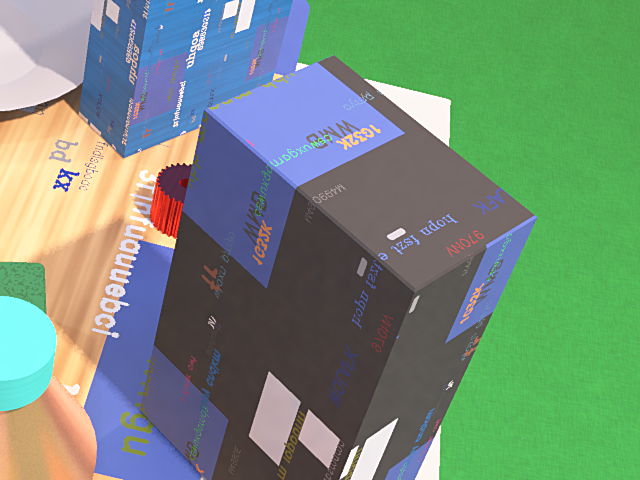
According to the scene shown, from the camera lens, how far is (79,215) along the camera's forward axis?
2.057 feet

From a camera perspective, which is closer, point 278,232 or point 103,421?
point 278,232

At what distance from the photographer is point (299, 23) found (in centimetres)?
78.0

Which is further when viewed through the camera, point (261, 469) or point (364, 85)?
point (261, 469)

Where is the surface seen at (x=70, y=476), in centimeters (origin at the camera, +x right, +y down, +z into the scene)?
(-7.2, 6.8, 38.3)

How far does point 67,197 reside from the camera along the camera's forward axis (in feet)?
2.079

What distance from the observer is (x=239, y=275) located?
18.33 inches

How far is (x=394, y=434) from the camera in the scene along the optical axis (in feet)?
1.584

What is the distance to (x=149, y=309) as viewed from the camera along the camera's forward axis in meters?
0.595

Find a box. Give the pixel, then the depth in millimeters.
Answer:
[324, 284], 434 millimeters

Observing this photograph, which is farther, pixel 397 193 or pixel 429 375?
pixel 429 375

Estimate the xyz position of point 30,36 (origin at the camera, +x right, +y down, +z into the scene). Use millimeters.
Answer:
(-154, -108, 708)

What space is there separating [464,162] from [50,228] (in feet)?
0.785

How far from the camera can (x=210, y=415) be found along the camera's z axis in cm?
51.5

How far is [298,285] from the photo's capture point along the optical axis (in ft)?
1.455

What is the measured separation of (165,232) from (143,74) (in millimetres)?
75

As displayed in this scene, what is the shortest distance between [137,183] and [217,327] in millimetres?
182

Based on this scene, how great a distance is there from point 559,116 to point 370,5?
324mm
